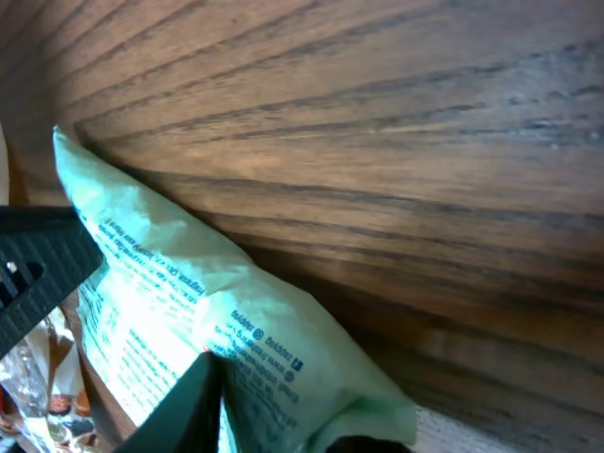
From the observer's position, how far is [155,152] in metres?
0.11

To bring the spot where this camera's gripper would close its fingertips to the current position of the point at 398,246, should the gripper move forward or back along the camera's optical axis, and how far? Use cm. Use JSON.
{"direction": "back", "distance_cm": 1.7}

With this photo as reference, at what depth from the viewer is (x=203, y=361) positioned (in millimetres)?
84

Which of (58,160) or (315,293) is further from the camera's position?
(58,160)

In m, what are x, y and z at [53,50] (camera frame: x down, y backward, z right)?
(-0.055, -0.121, -0.078)

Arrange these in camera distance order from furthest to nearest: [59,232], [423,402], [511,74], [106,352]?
[106,352] > [59,232] > [423,402] > [511,74]

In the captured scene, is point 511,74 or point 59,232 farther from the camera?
point 59,232

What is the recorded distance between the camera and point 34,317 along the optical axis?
0.11 m

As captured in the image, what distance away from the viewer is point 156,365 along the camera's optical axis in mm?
116

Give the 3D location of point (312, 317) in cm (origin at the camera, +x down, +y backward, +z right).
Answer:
(1.8, -8.2, 0.2)

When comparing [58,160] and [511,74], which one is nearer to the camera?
[511,74]

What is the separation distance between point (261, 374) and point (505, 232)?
50 millimetres

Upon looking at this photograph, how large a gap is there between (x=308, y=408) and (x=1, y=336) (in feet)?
0.30

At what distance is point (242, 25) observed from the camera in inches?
3.10

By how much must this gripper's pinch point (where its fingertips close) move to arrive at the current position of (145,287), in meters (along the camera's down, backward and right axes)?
(-0.018, -0.009, -0.033)

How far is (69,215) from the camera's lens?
11.5 centimetres

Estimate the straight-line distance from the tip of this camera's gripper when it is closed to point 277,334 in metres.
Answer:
0.02

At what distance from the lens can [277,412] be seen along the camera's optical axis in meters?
0.08

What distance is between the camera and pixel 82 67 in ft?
0.38

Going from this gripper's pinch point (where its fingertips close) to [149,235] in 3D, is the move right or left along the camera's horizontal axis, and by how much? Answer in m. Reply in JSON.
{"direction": "left", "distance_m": 0.031}

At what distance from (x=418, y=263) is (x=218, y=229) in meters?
0.05

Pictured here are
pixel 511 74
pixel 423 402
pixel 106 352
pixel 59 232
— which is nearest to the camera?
pixel 511 74

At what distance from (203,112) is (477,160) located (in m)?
0.06

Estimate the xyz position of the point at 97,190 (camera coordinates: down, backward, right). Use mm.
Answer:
(-10, -110, -57)

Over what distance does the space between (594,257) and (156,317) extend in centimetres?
9.6

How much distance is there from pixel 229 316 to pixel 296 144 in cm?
3.8

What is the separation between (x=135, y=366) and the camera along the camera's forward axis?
0.409 ft
